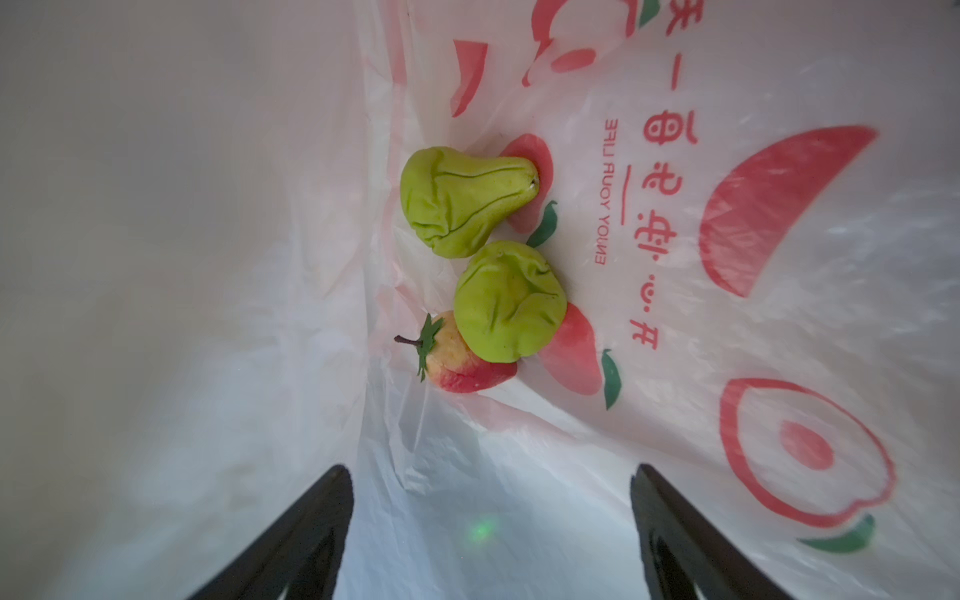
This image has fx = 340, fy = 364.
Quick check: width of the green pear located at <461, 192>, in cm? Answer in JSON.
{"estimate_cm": 6.5}
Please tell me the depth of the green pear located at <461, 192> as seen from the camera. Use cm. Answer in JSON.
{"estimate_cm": 18.3}
